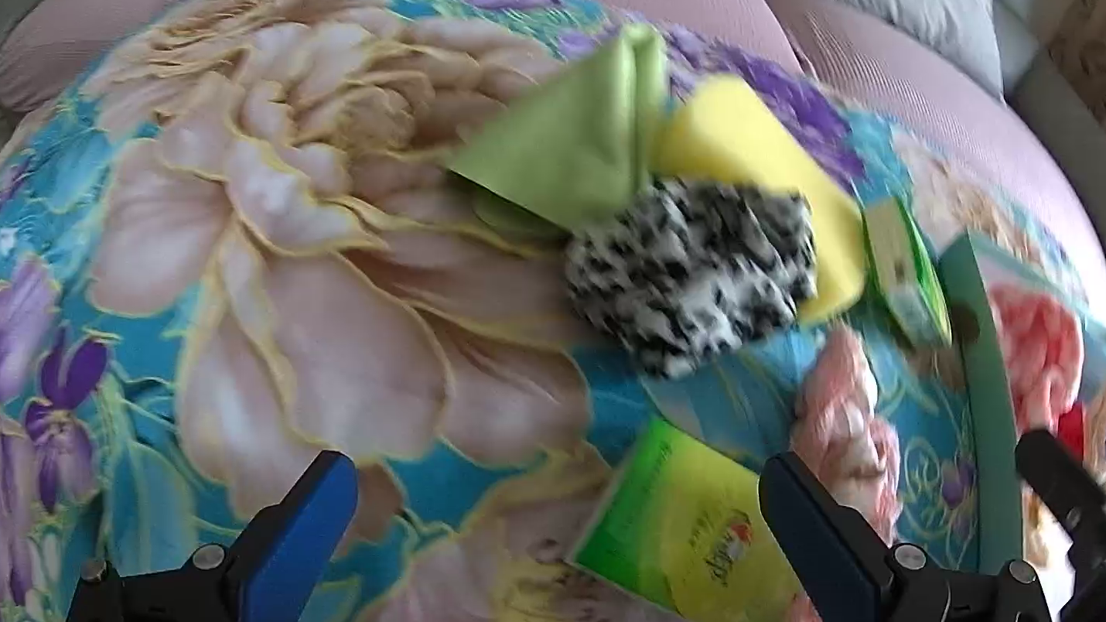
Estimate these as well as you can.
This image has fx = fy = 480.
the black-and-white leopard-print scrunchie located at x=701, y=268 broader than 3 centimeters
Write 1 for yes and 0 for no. 1
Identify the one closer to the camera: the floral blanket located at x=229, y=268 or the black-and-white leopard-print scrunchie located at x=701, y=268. black-and-white leopard-print scrunchie
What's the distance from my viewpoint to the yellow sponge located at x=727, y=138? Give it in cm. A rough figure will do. 15
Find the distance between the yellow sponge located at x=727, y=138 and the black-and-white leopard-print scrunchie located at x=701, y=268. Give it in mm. 57
